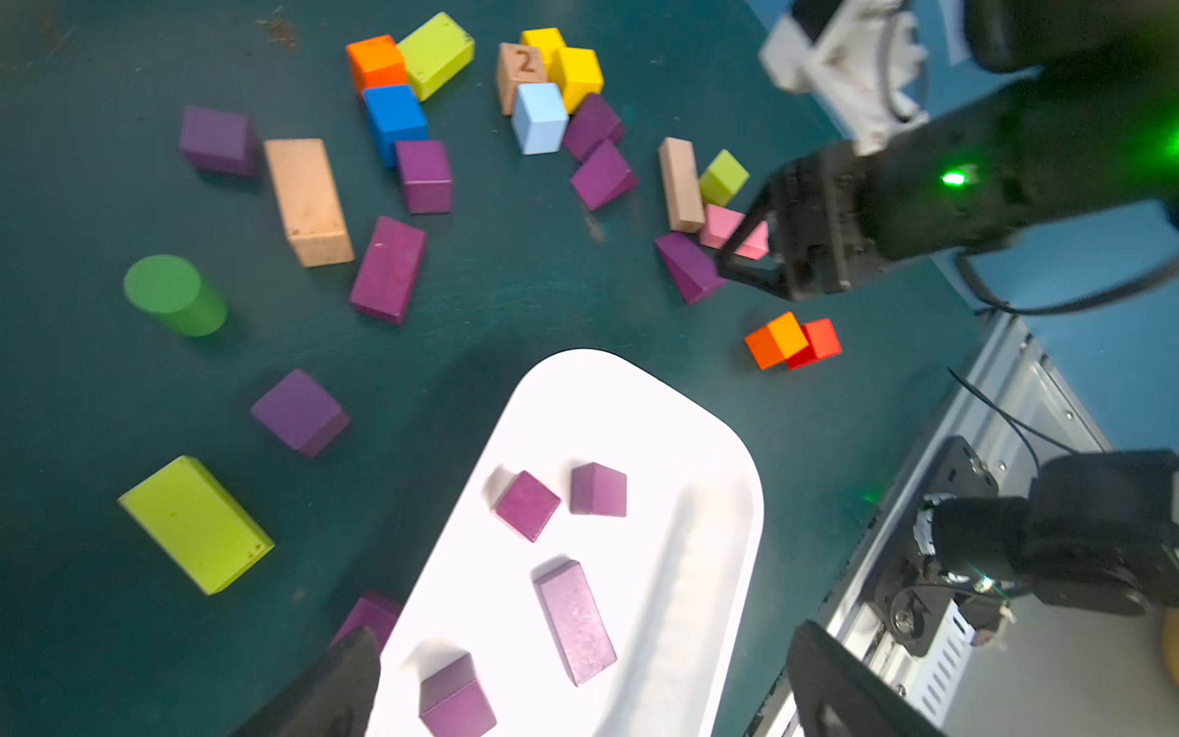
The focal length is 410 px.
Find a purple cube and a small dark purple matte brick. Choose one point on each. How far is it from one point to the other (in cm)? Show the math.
Purple cube: pixel (300, 413), depth ≈ 20.9 cm
Small dark purple matte brick: pixel (599, 484), depth ≈ 25.6 cm
Difference across the image ≈ 15.9 cm
Depth difference = 25.6 - 20.9 = 4.7 cm
Total distance = sqrt(difference across the image^2 + depth difference^2) = sqrt(15.9^2 + 4.7^2) = 16.6 cm
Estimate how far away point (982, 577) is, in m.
0.324
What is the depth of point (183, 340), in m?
0.223
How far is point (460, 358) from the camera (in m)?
0.270
